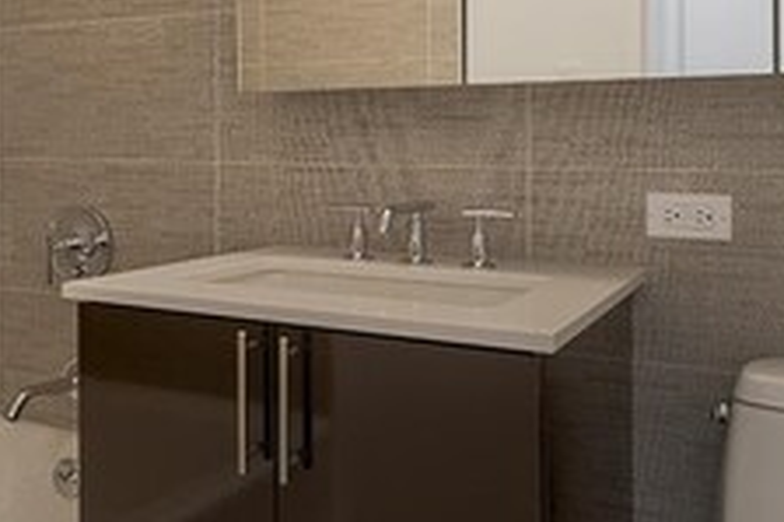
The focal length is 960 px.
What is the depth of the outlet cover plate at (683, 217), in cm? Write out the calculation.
Endpoints: (644, 215), (733, 218)
Actual size ≈ 14.4 cm
Size in the image = √((733 − 644)² + (218 − 215)²) = 89 px
Depth = focal length × actual size ÷ size in the image = 960 × 14.4 ÷ 89 = 155.3 cm
